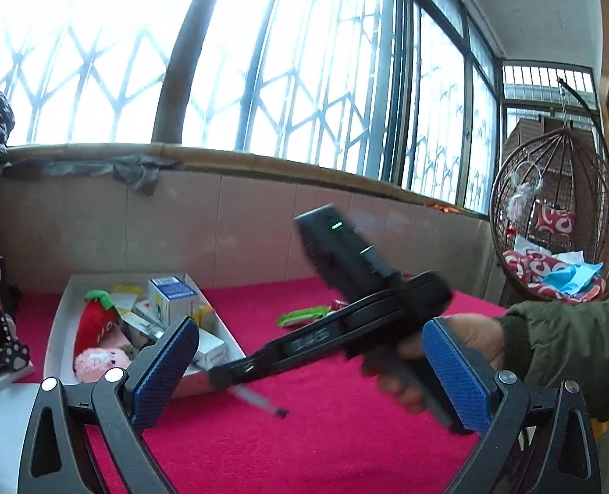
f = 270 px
- the surface at 344,104 vs the surface at 492,174 farther: The surface at 492,174.
- the surface at 151,227 range from camera: 47 centimeters.
- depth to the surface at 258,410: 27 centimeters.
